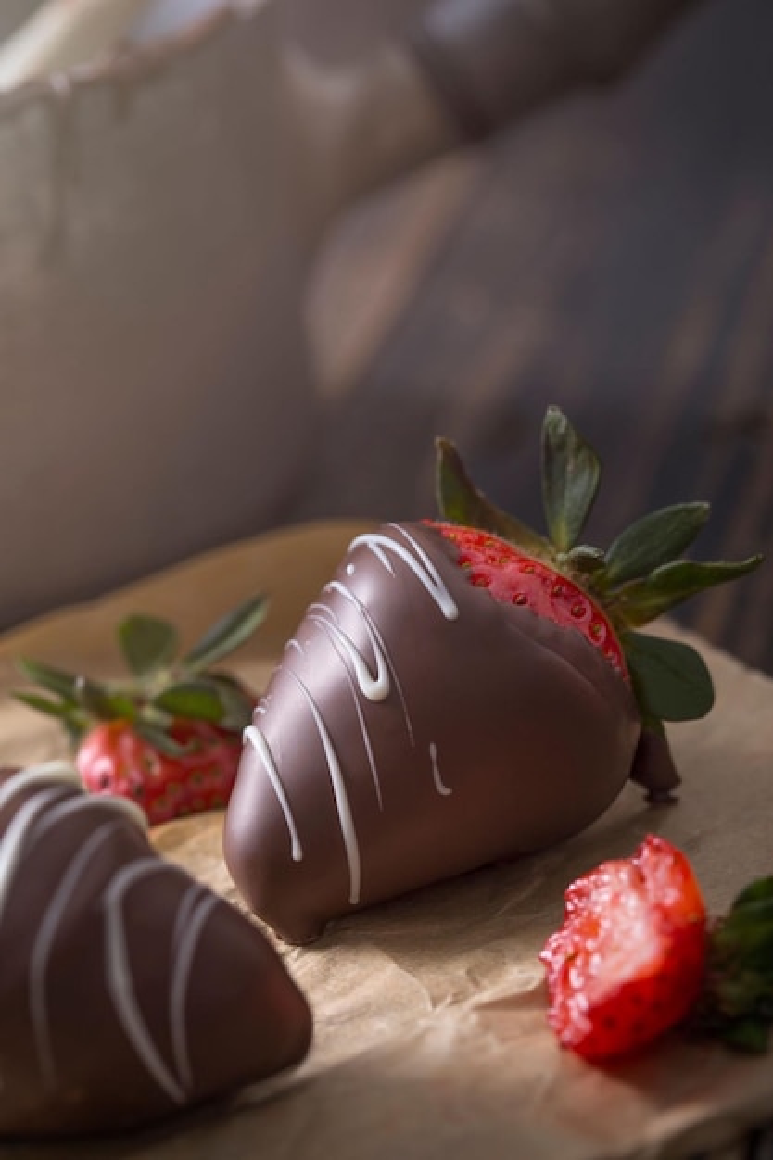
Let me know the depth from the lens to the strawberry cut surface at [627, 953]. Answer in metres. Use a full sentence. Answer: From where the picture was taken, the strawberry cut surface at [627, 953] is about 0.228 m away.
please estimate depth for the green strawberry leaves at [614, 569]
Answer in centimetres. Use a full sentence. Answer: From the lens, the green strawberry leaves at [614, 569] is about 26.1 cm away.
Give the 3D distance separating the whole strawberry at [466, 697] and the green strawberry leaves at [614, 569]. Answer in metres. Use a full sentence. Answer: The Euclidean distance from the whole strawberry at [466, 697] to the green strawberry leaves at [614, 569] measures 0.021 m.
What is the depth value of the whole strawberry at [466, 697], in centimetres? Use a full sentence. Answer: The camera is separated from the whole strawberry at [466, 697] by 25.2 cm.
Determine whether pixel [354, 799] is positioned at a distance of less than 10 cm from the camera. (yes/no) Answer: no
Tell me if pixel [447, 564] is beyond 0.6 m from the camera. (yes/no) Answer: no
